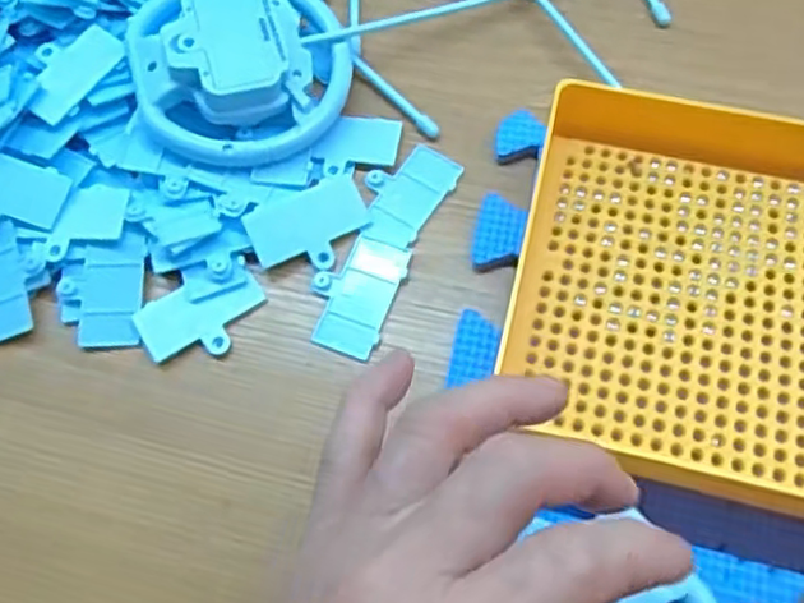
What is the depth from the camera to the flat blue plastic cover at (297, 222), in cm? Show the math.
Edges: (250, 244), (362, 199)
Physical span across the line of sight ≈ 5.3 cm
Apparent span = sqrt((362 - 250)^2 + (244 - 199)^2) = 121 px
Focal length ≈ 820 px
Depth = focal length * physical span / apparent span = 820 * 5.3 / 121 = 35.9 cm
